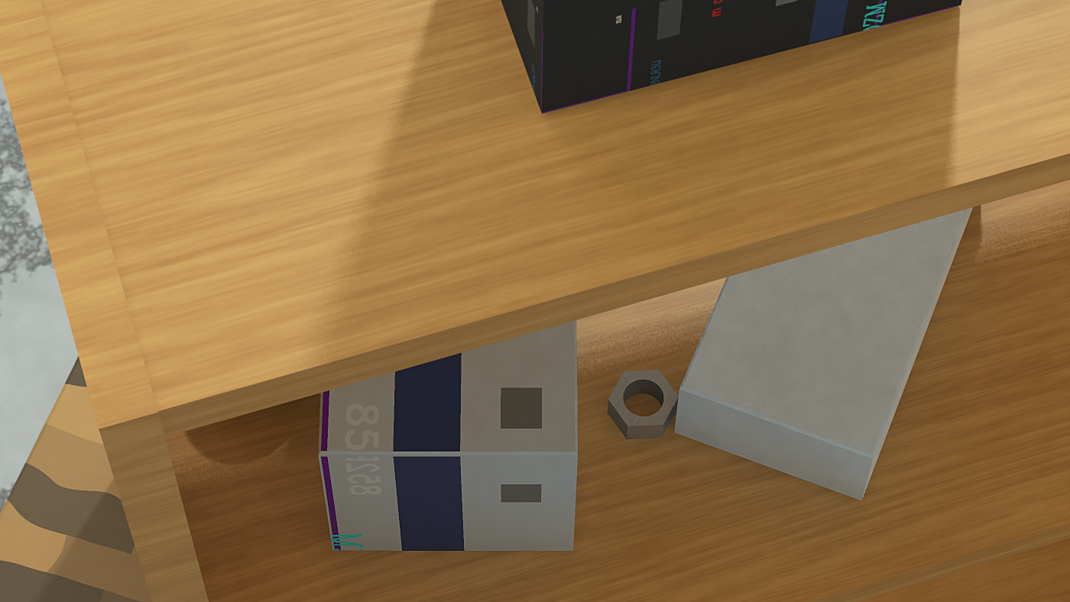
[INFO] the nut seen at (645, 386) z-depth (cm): 88.5
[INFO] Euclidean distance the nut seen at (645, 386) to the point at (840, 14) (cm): 25.9
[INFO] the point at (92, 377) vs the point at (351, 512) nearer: point at (92, 377)
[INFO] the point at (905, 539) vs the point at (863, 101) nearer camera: point at (863, 101)
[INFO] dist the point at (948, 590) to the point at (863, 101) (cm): 51.4
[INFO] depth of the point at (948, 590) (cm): 112.7
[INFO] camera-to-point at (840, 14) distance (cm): 64.6
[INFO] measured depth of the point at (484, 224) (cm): 63.2
